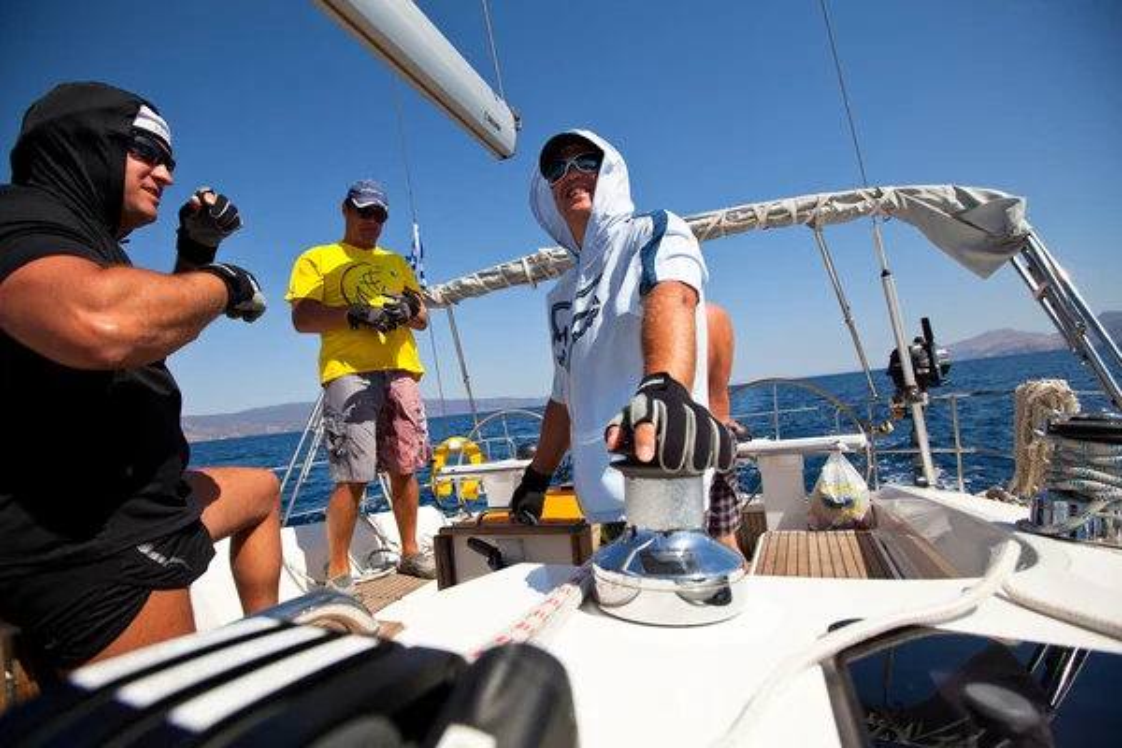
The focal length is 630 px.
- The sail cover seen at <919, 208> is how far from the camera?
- 307 cm
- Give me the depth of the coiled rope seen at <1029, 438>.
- 239 cm
